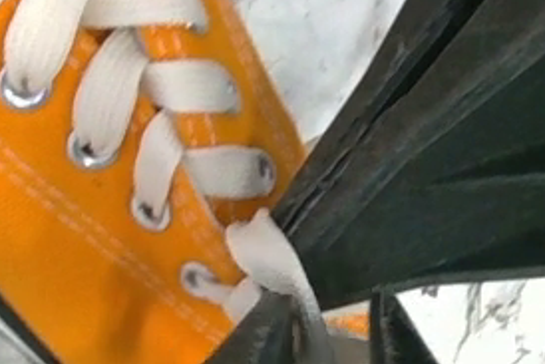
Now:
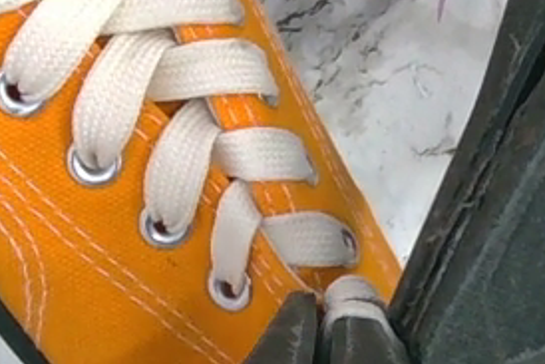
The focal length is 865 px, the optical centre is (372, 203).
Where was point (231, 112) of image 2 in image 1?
[160, 42]
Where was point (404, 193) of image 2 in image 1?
[333, 35]
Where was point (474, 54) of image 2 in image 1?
out of view
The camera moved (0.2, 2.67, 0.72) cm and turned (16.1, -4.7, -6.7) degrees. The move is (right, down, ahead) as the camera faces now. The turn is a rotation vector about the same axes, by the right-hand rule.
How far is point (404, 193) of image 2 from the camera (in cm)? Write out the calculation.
Same point in image 1: (333, 35)
Lens distortion: small
Without the rotation = (333, 35) rotated by (-16.1, 4.7, 6.7) degrees = (410, 281)
Shift in y = 281 − 193 = 88 px
Pixels from centre = 281 − 203 = 78 px
Depth = (focal length × move down − pixels from centre × move ahead) / shift = (865 × 2.67 − 78 × 0.72) / 88 = (2309.55 − 56.16) / 88 = 2253.39 / 88 = 25.6 cm
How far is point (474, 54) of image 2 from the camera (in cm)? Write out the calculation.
Same point in image 1: out of view, so can't triangulate
Depth ≈ 27.9 cm
